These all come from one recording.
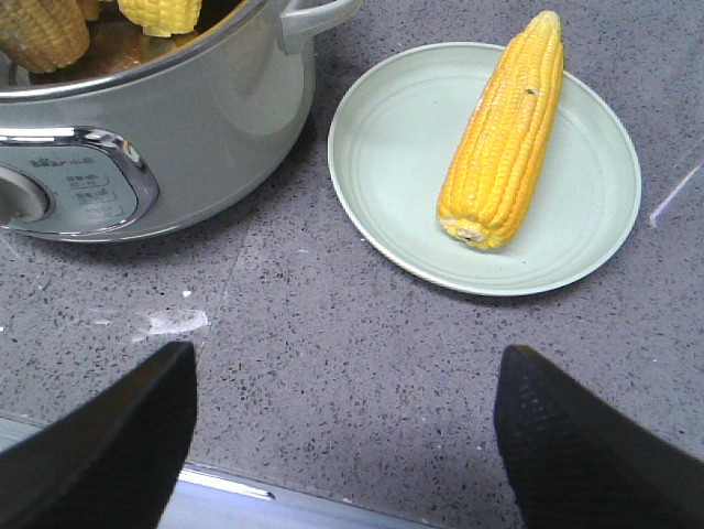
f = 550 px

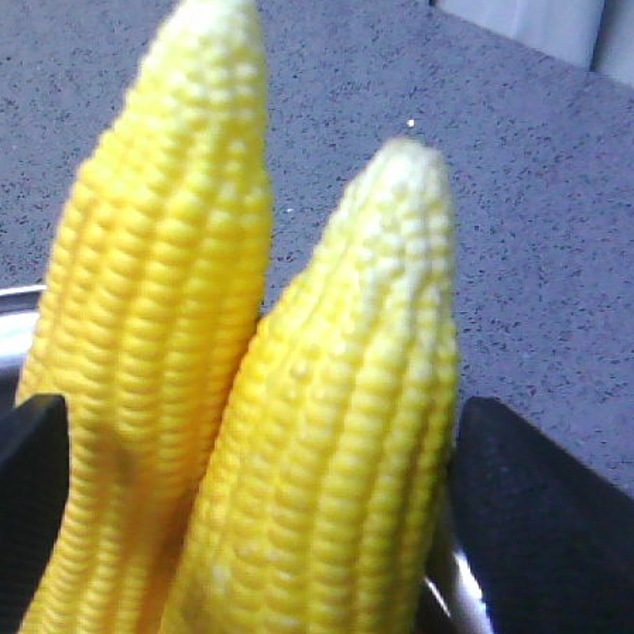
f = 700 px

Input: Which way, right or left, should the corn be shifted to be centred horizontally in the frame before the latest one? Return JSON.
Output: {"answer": "left"}
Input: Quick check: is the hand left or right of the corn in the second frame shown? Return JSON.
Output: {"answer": "right"}
